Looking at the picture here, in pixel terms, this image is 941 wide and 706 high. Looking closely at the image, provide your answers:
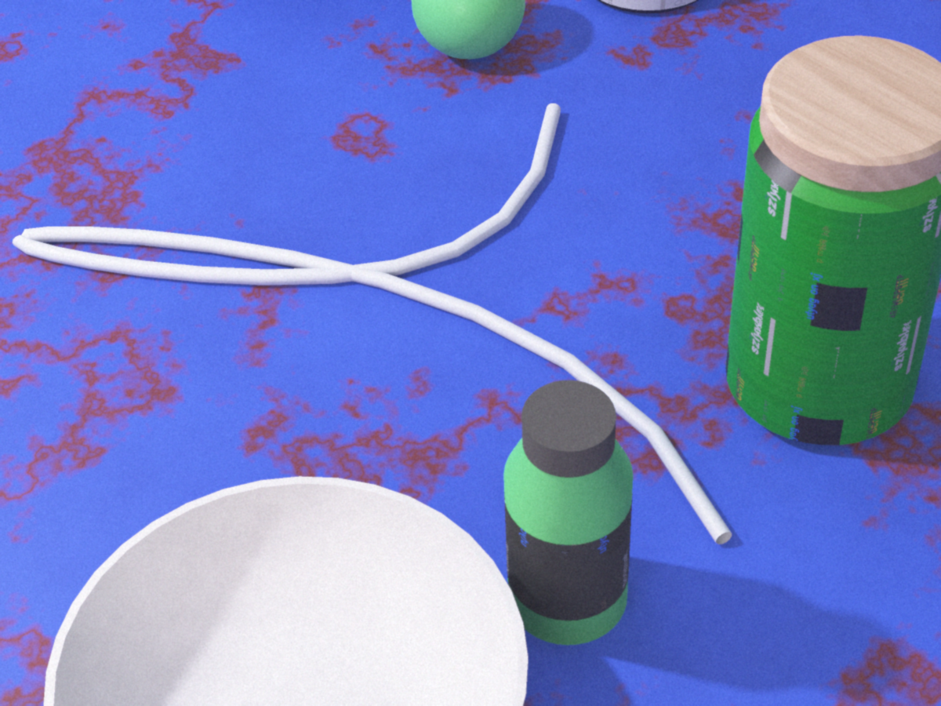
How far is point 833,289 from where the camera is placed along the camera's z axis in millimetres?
615

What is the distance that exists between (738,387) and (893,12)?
0.891ft

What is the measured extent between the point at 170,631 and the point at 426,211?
24.2 centimetres

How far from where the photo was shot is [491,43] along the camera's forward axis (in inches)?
32.54

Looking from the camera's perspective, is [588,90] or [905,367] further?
[588,90]

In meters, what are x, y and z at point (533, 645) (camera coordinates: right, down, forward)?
(0.022, 0.102, 0.626)

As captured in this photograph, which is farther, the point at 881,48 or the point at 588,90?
the point at 588,90

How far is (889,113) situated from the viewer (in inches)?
23.28

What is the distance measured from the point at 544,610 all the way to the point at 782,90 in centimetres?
19.4

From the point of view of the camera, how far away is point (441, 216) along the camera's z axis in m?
0.777

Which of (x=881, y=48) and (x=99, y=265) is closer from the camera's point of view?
(x=881, y=48)

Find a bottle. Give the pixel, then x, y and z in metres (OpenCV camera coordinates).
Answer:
(568, 514), at (0.032, 0.052, 0.574)

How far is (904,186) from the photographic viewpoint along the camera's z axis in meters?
0.585

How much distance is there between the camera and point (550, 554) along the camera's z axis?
0.589 meters

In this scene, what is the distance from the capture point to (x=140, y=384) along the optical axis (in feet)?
2.351

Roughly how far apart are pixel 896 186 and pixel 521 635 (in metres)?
0.190

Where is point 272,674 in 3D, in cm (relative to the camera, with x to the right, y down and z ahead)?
(-6.8, 11.1, 61.7)

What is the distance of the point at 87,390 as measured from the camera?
71.6cm
